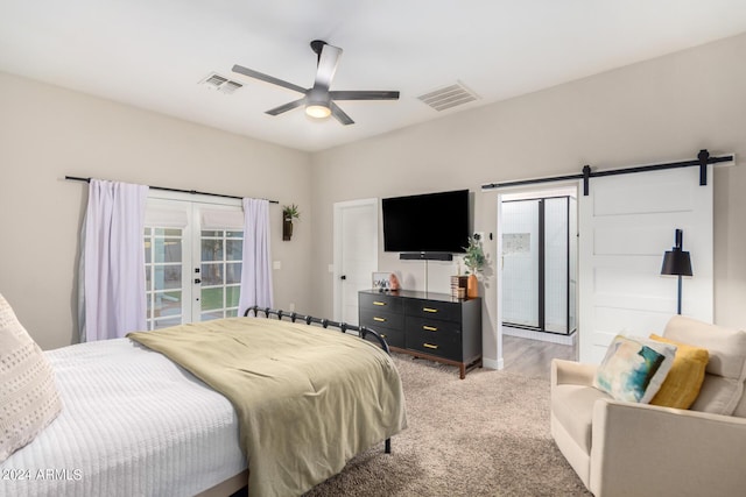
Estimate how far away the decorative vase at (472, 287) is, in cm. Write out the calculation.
Endpoints: (473, 274), (472, 298)
Actual size ≈ 27.9 cm
Apparent size = sqrt((473 - 472)^2 + (298 - 274)^2) = 24 px
Focal length ≈ 360 px
Distance = focal length * actual size / apparent size = 360 * 27.9 / 24 = 418.5 cm
